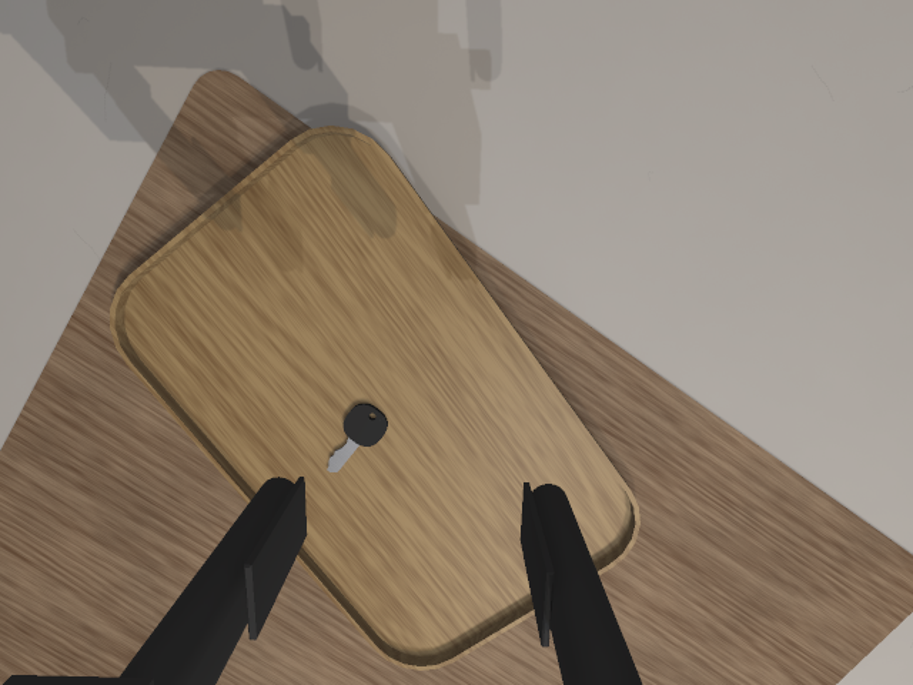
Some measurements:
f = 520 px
[request] I want to know the distance between the gripper fingertips and the tray near (390,331). (Unit: cm) No need to be exact.
[reply] 14 cm.
[request] I want to know the distance between the gripper fingertips and the key near (358,433). (Unit: cm) No need to be exact.
[reply] 15 cm.
[request] I want to know the distance between the gripper fingertips and the point at (858,620). (Unit: cm) No need to be exact.
[reply] 32 cm.
[request] I want to know the distance between the gripper fingertips and the point at (639,600). (Unit: cm) No need to be exact.
[reply] 23 cm.
[request] I want to know the distance between the gripper fingertips and the point at (880,654). (Unit: cm) No need to be exact.
[reply] 34 cm.
